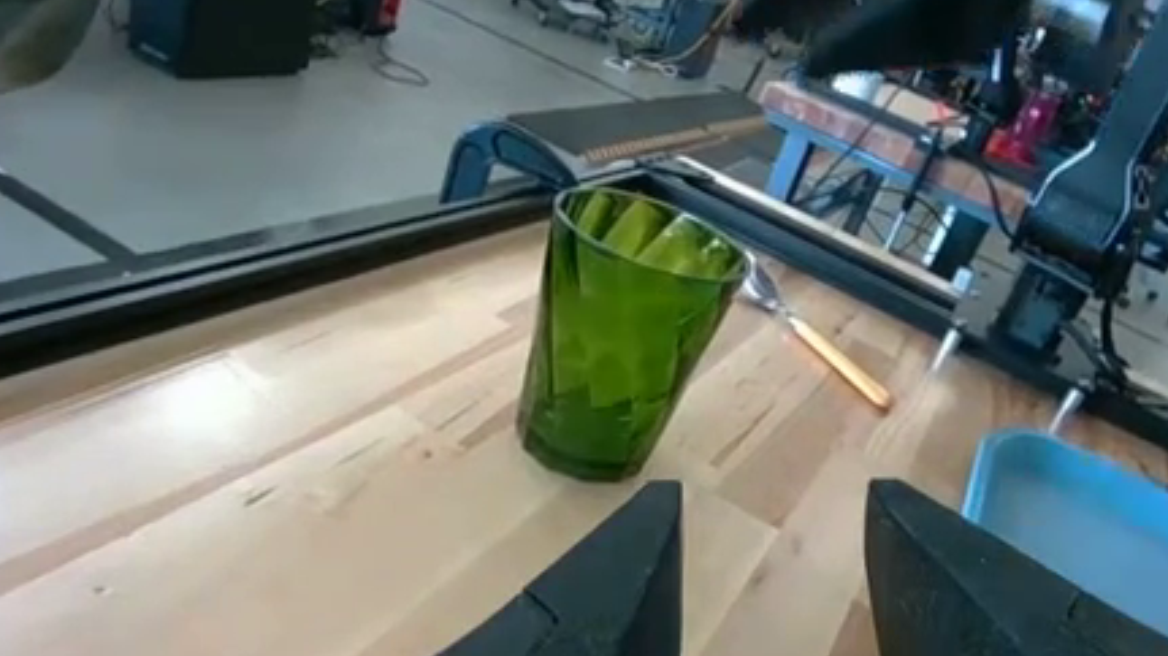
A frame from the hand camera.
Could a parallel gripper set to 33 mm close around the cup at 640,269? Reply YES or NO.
NO
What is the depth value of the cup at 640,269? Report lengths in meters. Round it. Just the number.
0.35
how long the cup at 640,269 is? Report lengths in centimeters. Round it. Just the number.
13
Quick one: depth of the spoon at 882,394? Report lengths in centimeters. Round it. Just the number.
60
